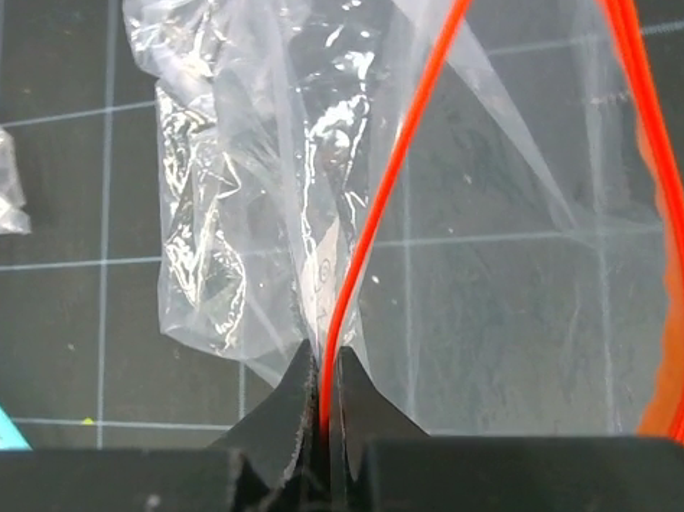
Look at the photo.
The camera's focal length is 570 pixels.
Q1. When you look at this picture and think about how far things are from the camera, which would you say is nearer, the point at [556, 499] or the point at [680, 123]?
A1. The point at [556, 499].

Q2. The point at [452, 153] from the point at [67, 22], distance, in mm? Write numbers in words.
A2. Three hundred one millimetres.

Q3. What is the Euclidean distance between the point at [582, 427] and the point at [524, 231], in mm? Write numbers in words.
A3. One hundred eight millimetres.

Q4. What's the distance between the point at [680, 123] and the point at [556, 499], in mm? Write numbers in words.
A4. Three hundred twenty-two millimetres.

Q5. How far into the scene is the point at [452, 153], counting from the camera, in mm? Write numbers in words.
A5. Three hundred twenty-eight millimetres.

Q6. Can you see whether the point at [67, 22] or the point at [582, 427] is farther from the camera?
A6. The point at [67, 22].

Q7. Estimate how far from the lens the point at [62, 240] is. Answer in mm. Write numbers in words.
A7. Three hundred ninety-four millimetres.

